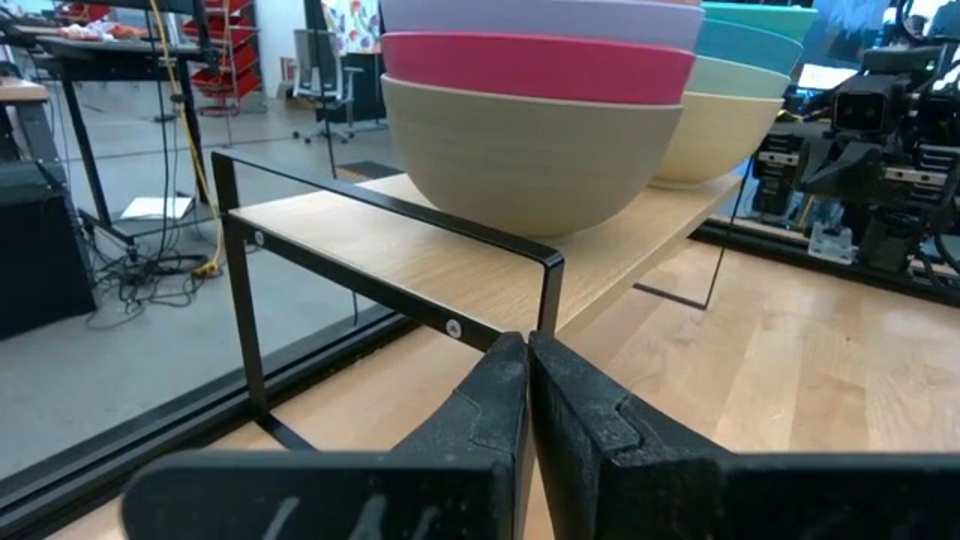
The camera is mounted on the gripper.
Alignment to the cyan-blue bowl at (731, 42), two components please: lateral and vertical. Move 156mm right and 92mm up to align with the cyan-blue bowl at (731, 42).
Are my fingertips within 47mm of the cream bowl at (528, 164)? nope
Along the gripper's pointing direction, would the cyan-blue bowl at (731, 42) lie beyond a 540mm advance? nope
How far is the shelf plank at (474, 278) displaced sideways from the gripper fingers? Should be 15mm left.
How much distance separates the camera from the shelf plank at (474, 278)? 215mm.
